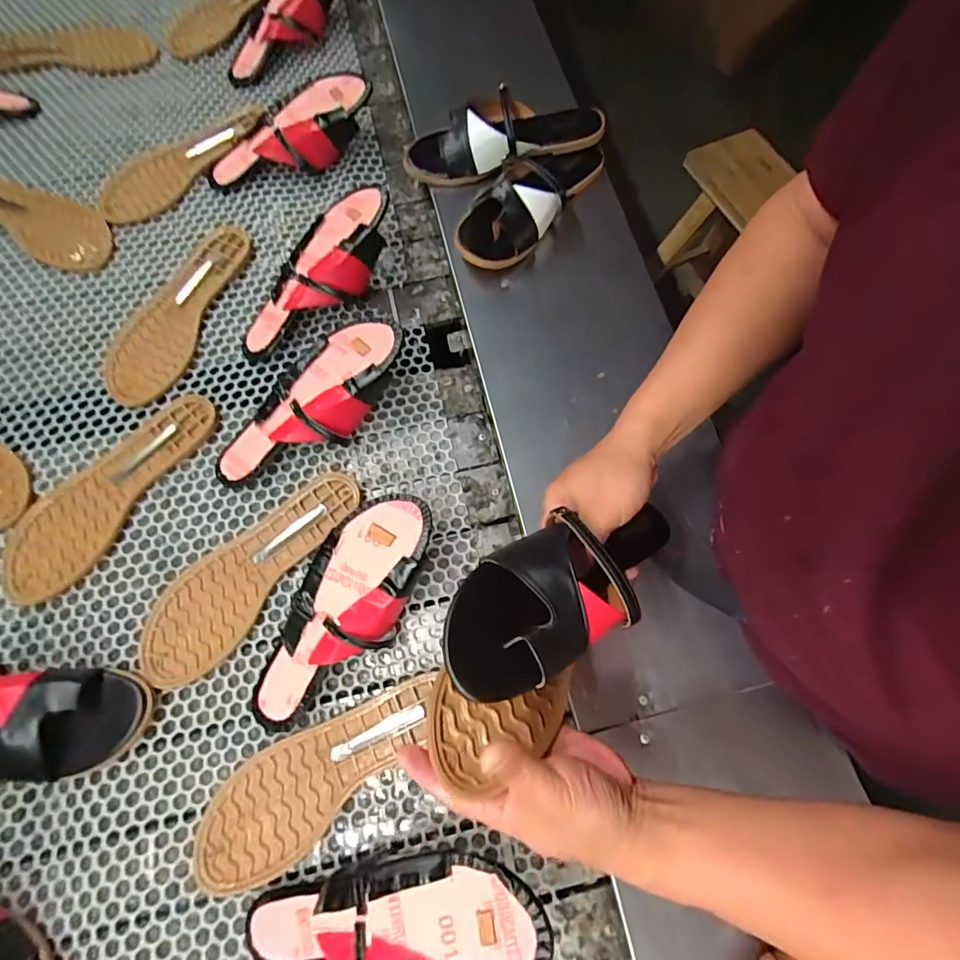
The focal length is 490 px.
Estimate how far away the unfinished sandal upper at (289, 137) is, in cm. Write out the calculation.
Edge pixels: (222, 189), (356, 73)
Real size ≈ 23.8 cm
Apparent size = √((356 - 222)² + (189 - 73)²) = 177 px
Distance = focal length × real size / apparent size = 490 × 23.8 / 177 = 65.9 cm
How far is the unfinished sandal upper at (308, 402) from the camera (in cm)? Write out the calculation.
Edge pixels: (232, 485), (392, 325)
Real size ≈ 24.5 cm
Apparent size = √((392 - 232)² + (485 - 325)²) = 226 px
Distance = focal length × real size / apparent size = 490 × 24.5 / 226 = 53.1 cm
